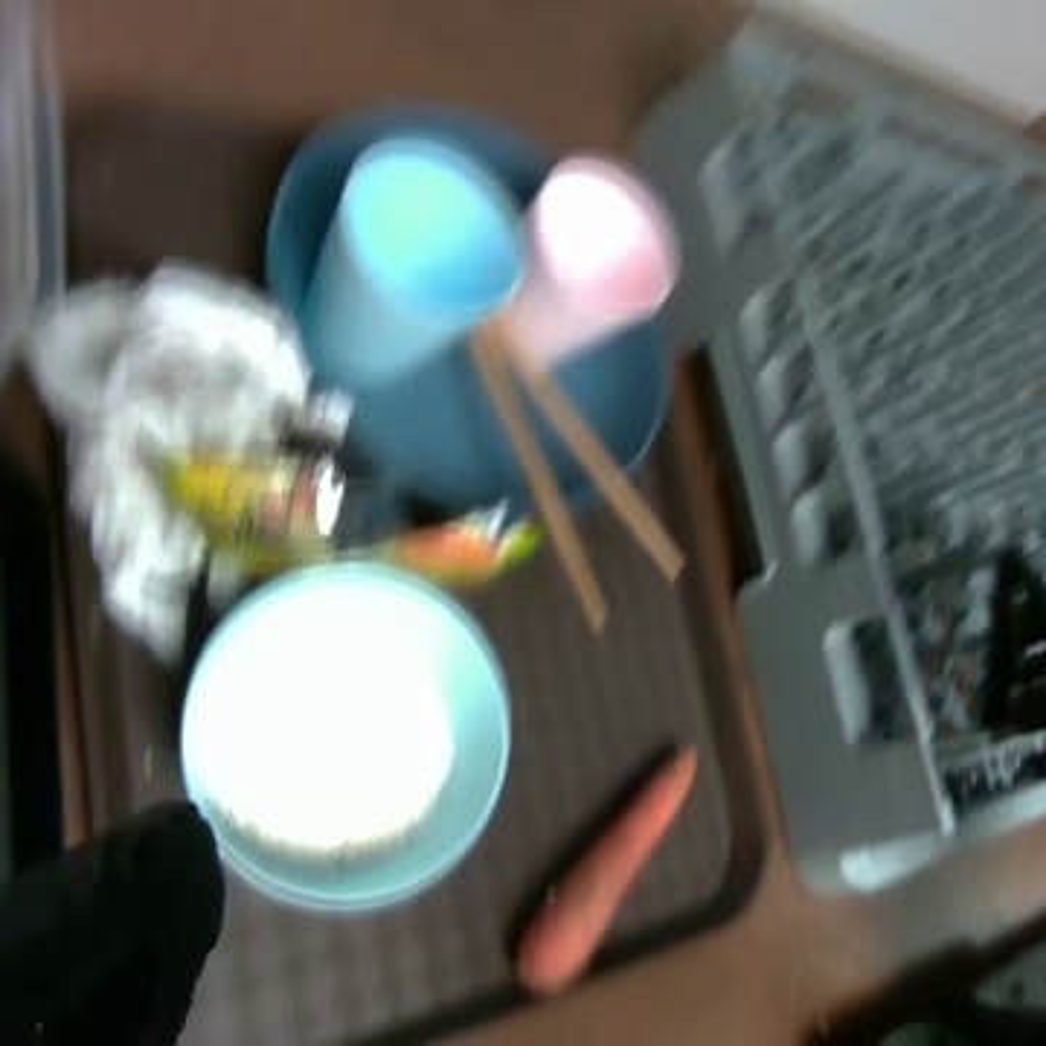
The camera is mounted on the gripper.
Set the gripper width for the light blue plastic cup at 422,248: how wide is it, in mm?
72 mm
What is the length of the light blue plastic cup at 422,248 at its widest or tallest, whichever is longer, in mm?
104 mm
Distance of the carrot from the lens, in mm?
388 mm
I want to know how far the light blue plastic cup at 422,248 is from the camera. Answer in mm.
407 mm
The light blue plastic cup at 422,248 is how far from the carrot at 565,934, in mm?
295 mm
